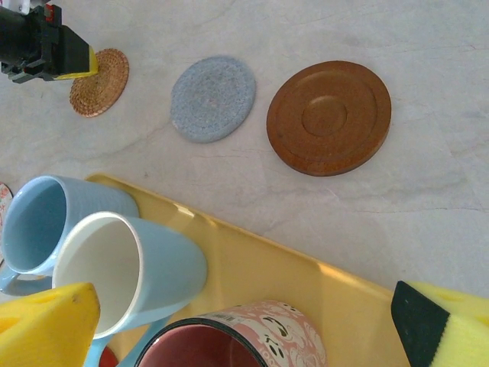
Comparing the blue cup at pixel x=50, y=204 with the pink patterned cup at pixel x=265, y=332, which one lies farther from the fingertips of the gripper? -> blue cup
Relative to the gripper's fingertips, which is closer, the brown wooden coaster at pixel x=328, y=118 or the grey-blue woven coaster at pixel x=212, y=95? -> brown wooden coaster
